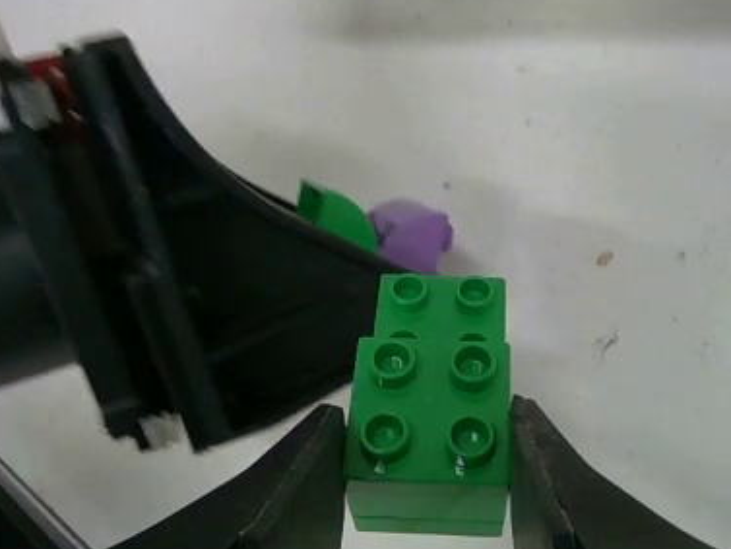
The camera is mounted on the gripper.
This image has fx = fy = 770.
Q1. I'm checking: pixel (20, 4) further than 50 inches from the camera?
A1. no

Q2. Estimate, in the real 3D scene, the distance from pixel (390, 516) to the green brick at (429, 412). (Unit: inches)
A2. 0.9

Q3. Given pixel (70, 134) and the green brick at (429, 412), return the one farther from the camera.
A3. pixel (70, 134)

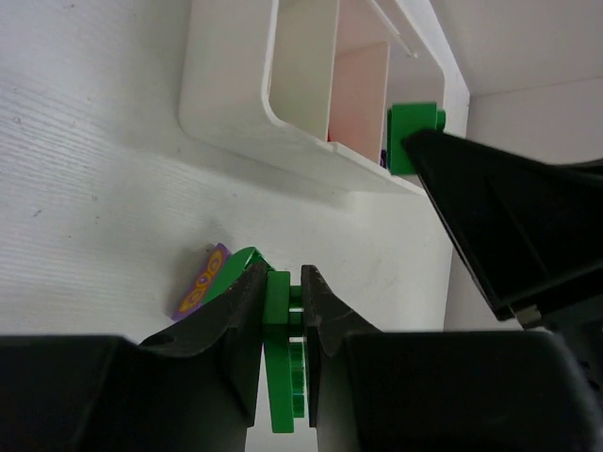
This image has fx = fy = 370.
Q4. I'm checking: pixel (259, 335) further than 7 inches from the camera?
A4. no

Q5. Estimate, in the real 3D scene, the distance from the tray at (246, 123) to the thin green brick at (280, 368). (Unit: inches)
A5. 5.1

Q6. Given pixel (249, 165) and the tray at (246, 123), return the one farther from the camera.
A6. pixel (249, 165)

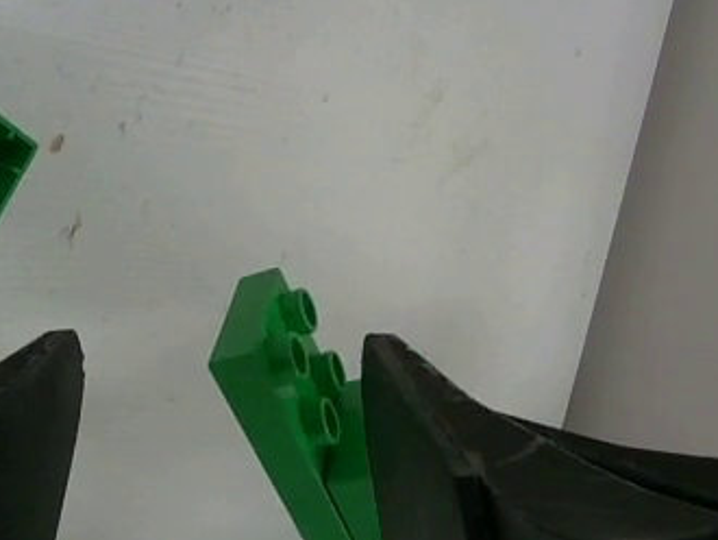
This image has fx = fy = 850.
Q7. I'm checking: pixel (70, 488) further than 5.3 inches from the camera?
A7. yes

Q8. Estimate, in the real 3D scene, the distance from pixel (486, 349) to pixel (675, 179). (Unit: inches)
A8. 11.4

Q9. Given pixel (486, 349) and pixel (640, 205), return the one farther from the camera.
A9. pixel (640, 205)

